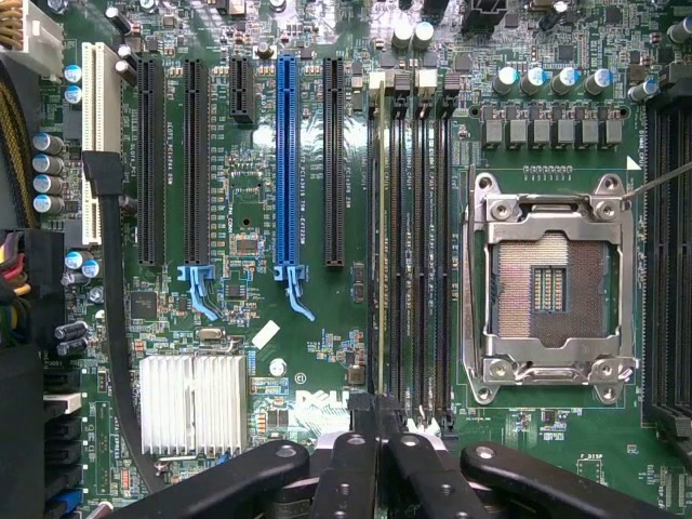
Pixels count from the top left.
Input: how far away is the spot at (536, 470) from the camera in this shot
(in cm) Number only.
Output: 9.3
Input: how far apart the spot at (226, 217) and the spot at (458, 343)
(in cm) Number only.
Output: 12.0
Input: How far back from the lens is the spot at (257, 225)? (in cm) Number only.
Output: 19.5
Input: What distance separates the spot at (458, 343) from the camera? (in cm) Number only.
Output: 19.3
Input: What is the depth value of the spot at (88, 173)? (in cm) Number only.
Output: 17.1
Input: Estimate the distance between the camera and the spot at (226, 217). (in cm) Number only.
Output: 19.5
